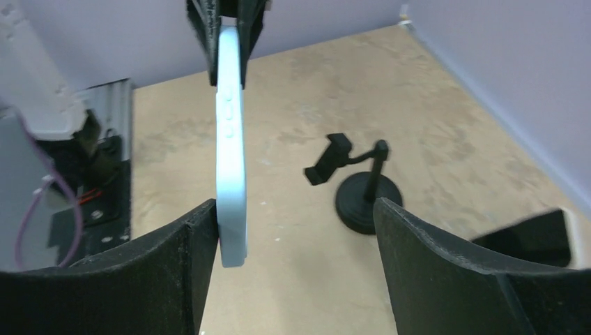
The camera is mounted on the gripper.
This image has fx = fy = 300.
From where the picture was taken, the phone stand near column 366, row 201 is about 48.9cm away.
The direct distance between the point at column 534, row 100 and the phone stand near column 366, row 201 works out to 35.6cm.
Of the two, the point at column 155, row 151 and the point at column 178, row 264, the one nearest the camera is the point at column 178, row 264.
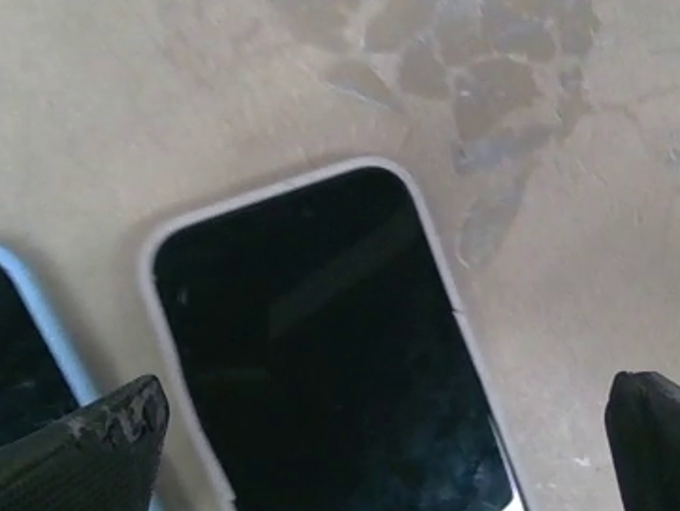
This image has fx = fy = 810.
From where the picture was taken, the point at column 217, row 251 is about 20.7cm away.
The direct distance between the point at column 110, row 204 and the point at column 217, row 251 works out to 3.2cm.
